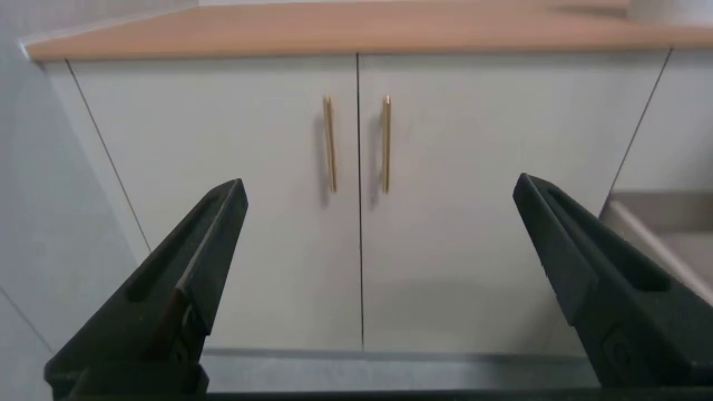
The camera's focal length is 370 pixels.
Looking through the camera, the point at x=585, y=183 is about 56.9cm away.
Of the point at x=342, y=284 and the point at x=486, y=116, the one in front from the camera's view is the point at x=486, y=116.
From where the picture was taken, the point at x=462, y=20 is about 57.4cm away.
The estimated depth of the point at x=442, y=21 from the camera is 56.7cm.
